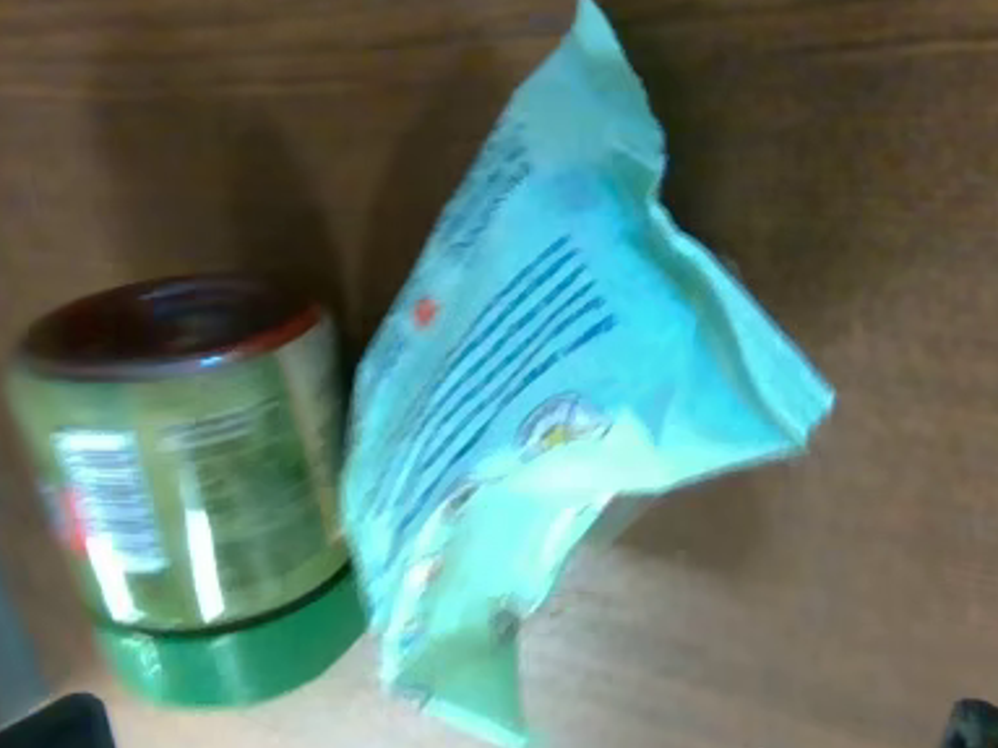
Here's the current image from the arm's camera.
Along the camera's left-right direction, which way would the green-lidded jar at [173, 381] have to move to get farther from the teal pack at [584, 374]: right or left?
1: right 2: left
2: left
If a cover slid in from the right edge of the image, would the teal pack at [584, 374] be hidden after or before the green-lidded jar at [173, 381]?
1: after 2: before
2: before
